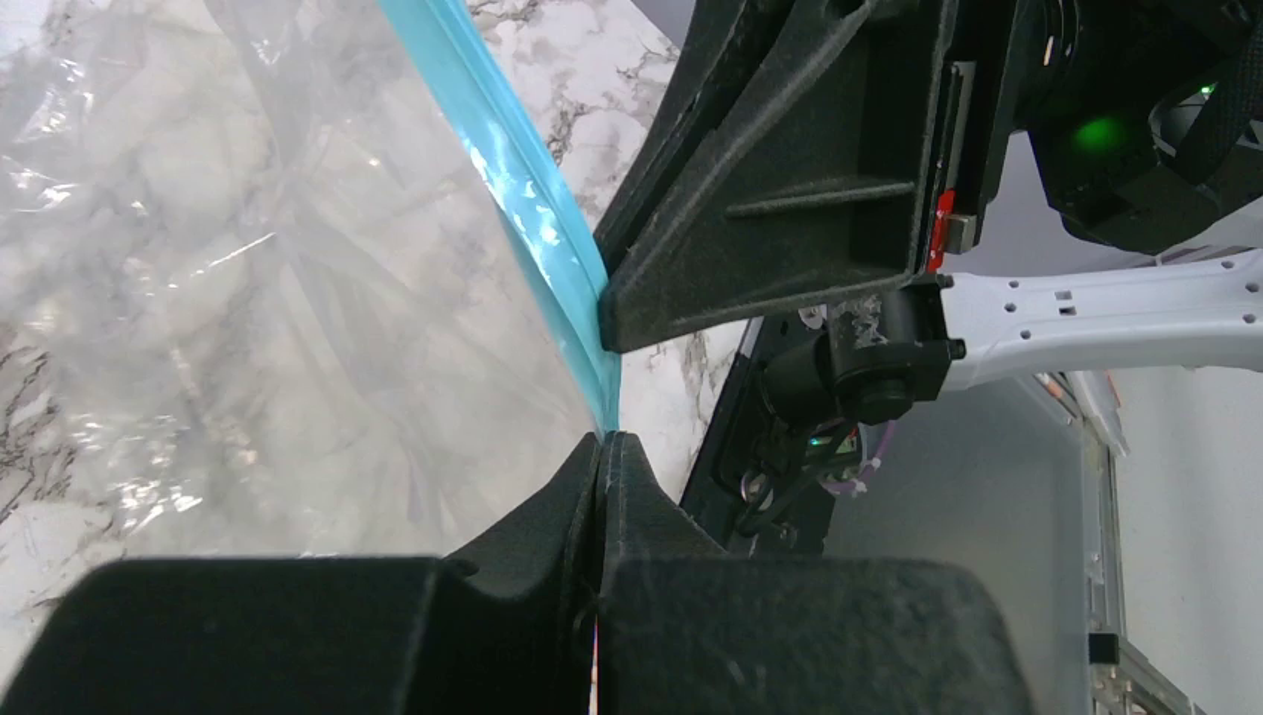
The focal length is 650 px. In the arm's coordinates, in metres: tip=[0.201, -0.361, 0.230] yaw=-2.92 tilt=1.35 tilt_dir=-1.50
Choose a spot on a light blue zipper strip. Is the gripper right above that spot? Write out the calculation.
Light blue zipper strip: pixel (545, 222)
Where the gripper would land: (375, 560)
Offset right in the image ~ -0.037 m (measured parallel to the ground, though from here the point appears right of the landing spot)
Offset up in the image ~ 0.024 m
Image right, in the arm's axes = (cos(yaw), sin(yaw)) = (cos(-2.92), sin(-2.92)) = (-0.976, -0.220)
Image up, in the arm's axes = (-sin(yaw), cos(yaw)) = (0.220, -0.976)
Move = offset right * image right + offset up * image up = -0.037 * (-0.976, -0.220) + 0.024 * (0.220, -0.976) = (0.041, -0.015) m
New position = tip + move = (0.201, -0.361) + (0.041, -0.015) = (0.242, -0.376) m
Distance to move = sqrt(0.041**2 + (-0.015)**2) = 0.044 m
Lined up (within 0.02 m)? 0.044 >= 0.02, so no
